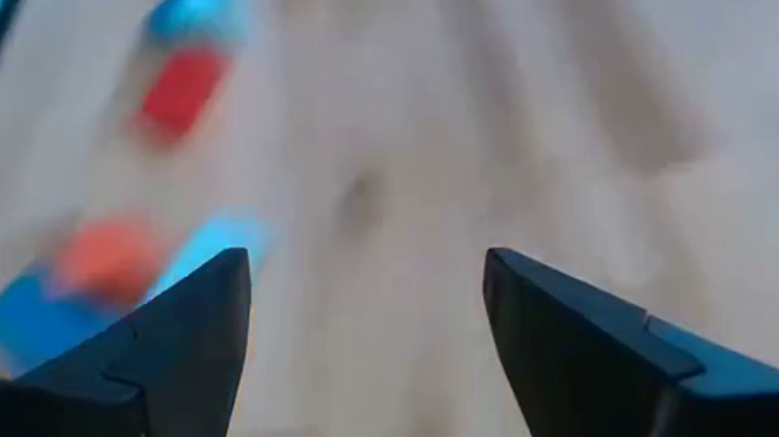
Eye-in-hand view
<question>If the camera turned toward the orange block located at (x=111, y=258) and badly overshot, from which edge of the view would the orange block located at (x=111, y=258) leave, right or left?</question>
<answer>Right.</answer>
<question>If the photo is trimmed a little at a time from the bottom, which of the red block located at (x=195, y=69) or the orange block located at (x=111, y=258) gets cut off first?</question>
<answer>The orange block.</answer>
<question>Suppose the image is mirrored top-to-bottom; is the orange block located at (x=111, y=258) then positioned lower in it than the red block located at (x=195, y=69)?</question>
<answer>No.</answer>
